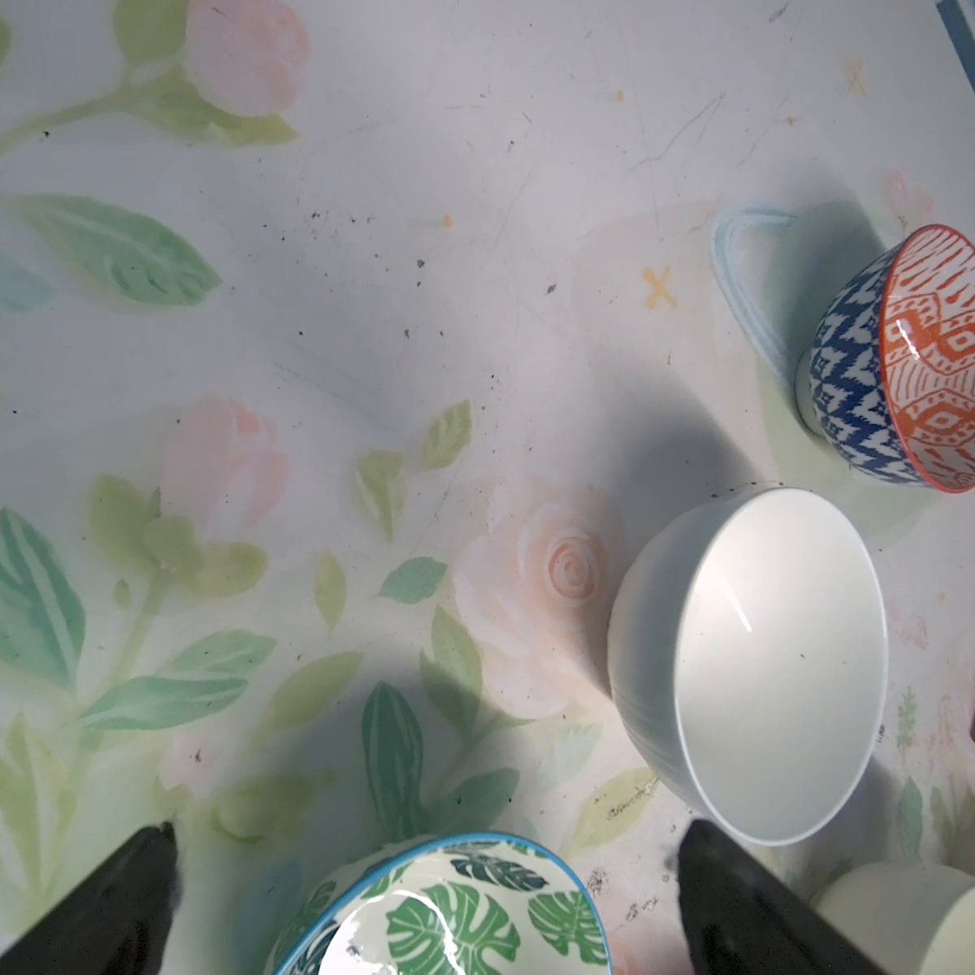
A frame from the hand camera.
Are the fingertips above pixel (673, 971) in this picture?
yes

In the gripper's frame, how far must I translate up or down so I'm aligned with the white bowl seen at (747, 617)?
63 mm down

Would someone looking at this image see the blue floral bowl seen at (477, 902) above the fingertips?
no

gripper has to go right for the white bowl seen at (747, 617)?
yes

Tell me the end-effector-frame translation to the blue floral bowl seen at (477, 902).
19 mm to the right, 116 mm down and 56 mm forward

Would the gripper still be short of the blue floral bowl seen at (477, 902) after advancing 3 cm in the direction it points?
yes

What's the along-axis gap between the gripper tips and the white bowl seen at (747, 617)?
142 mm

